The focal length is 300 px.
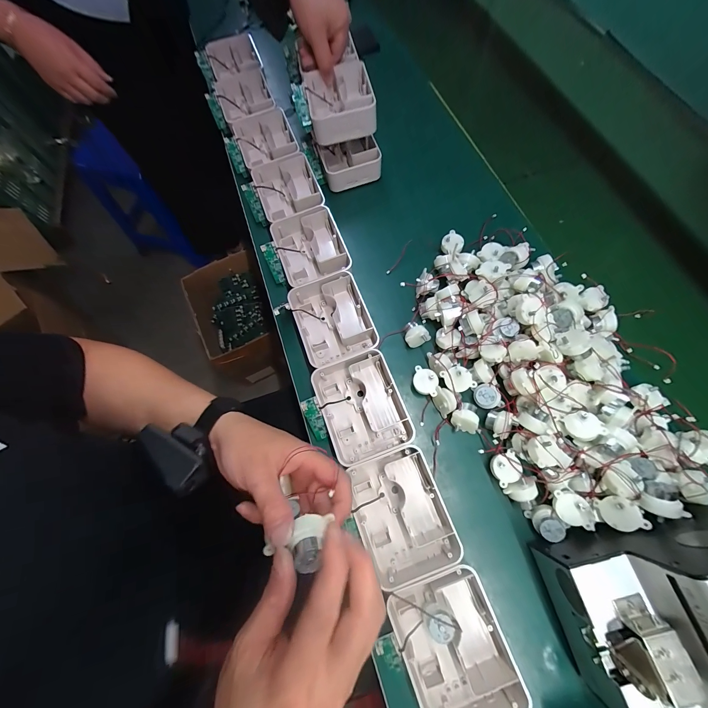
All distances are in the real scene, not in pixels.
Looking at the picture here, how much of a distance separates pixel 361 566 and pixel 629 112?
34.20 inches

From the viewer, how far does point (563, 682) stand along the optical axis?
30.5 centimetres

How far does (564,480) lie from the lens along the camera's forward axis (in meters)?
0.332

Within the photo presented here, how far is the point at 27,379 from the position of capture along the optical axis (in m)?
0.292

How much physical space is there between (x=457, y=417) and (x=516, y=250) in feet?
0.822

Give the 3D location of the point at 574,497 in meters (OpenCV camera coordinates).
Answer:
(0.238, 0.155, 0.321)

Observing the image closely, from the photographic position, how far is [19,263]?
1017mm

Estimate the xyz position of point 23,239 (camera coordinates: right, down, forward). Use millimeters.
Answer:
(-1179, -408, 1063)

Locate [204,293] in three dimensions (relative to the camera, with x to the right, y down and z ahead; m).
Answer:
(-0.536, -0.218, 1.067)

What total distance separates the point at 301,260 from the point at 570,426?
1.412 feet

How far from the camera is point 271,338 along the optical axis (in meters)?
0.930

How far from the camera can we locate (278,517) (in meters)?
0.219

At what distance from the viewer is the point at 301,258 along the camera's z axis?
1.581 ft

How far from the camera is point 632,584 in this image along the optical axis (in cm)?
26.0

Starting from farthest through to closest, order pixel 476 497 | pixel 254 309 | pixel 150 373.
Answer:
1. pixel 254 309
2. pixel 476 497
3. pixel 150 373

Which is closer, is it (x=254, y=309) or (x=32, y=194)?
(x=254, y=309)

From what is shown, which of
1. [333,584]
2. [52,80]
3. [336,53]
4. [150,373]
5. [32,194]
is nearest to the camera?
[333,584]

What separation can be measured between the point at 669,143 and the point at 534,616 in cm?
81.2

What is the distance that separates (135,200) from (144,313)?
47.5cm

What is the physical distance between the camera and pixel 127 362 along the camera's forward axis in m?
0.338

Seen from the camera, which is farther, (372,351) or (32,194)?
(32,194)

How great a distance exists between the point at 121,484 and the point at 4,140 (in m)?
1.780

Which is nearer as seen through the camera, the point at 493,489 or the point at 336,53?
the point at 493,489
